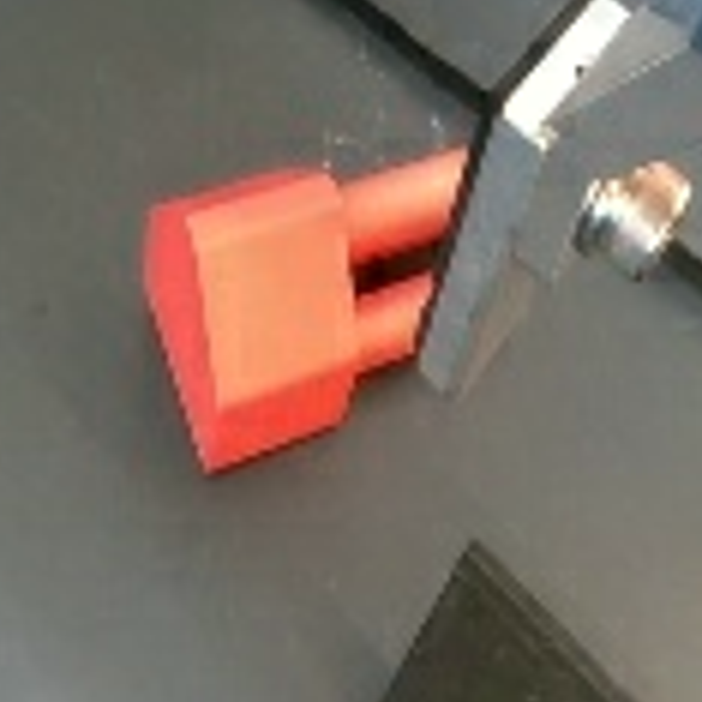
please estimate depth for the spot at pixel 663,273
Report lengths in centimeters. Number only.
31
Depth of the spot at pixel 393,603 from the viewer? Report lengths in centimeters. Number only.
25
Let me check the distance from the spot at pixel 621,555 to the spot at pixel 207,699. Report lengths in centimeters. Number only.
11
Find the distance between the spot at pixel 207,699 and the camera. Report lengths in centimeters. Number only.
23
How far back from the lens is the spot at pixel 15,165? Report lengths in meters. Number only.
0.29
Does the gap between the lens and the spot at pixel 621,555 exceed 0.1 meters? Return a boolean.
true
